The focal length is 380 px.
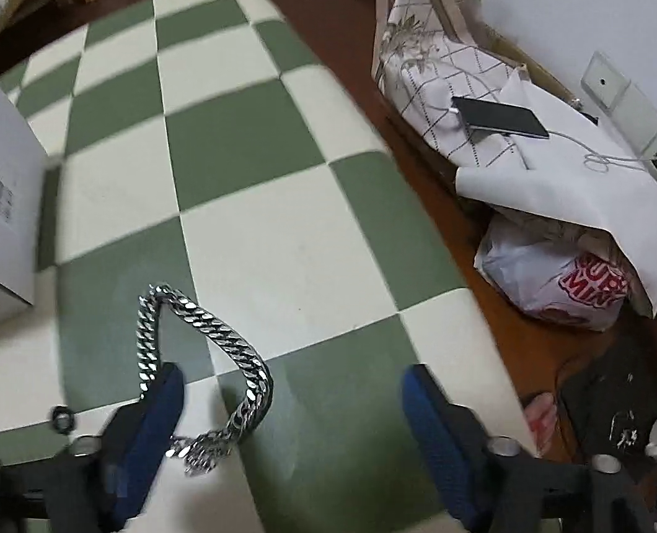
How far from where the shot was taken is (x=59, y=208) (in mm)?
180

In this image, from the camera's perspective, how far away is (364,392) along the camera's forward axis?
0.447ft

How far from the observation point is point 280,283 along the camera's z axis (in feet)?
0.512

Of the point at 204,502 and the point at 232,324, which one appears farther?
the point at 232,324

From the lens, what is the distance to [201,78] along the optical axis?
0.219 metres

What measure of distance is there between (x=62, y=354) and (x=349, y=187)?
157 millimetres

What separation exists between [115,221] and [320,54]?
36.86 inches

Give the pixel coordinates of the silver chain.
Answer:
[221, 332]

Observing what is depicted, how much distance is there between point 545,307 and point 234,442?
1.718 ft

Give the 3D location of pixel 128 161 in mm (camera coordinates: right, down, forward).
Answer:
(-112, -61, 190)

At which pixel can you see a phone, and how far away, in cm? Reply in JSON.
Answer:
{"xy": [499, 117], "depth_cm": 51.3}

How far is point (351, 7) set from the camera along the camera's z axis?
3.444 feet

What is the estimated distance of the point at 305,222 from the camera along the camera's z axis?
0.168 metres

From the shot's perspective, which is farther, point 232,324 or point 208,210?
point 208,210

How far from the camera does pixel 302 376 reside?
0.457ft

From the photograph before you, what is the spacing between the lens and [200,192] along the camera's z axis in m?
0.177

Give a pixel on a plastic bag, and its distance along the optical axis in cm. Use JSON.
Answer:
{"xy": [561, 283], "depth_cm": 47.6}

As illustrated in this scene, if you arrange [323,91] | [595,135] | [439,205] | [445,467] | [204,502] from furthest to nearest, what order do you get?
[439,205] → [595,135] → [323,91] → [204,502] → [445,467]

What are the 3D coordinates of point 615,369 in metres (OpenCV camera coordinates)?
(0.520, 0.180, 0.525)

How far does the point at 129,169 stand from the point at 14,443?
0.528ft
